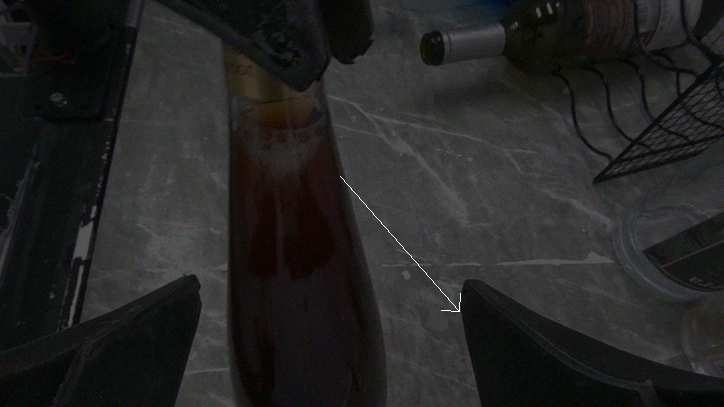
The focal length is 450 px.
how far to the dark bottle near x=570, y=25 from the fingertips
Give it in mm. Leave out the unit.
363
